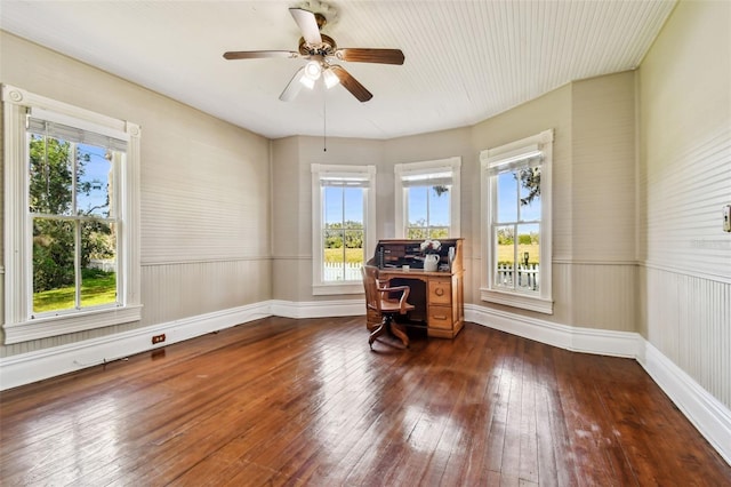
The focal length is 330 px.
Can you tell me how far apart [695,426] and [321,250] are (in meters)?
4.27

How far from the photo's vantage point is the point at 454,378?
2.79m

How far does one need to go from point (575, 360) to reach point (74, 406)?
4.22 m

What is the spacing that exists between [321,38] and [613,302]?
12.1 feet

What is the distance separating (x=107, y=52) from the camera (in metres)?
2.88

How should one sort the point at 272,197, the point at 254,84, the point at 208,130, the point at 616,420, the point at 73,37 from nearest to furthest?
the point at 616,420, the point at 73,37, the point at 254,84, the point at 208,130, the point at 272,197

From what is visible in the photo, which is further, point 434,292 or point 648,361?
point 434,292

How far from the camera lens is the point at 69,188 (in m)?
3.02

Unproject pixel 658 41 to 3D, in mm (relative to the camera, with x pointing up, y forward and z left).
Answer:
(1661, 2699, -2414)

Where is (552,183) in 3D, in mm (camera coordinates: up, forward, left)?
(680, 3713, -2117)

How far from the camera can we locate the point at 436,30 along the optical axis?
261cm

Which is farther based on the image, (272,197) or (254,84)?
(272,197)

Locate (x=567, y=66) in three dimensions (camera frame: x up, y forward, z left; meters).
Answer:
(1.71, 3.17, -1.95)

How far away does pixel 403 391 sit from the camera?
2561 mm

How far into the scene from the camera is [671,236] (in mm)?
2568

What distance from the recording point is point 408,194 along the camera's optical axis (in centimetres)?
514

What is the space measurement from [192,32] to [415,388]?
3.35 meters

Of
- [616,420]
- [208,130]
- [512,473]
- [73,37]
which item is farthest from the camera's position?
[208,130]

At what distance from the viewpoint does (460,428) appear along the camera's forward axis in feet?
6.72

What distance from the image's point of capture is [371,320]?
4.39 m

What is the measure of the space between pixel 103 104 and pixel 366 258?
3638 mm

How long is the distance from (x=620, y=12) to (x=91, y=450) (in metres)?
4.48

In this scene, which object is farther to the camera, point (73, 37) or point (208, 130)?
point (208, 130)
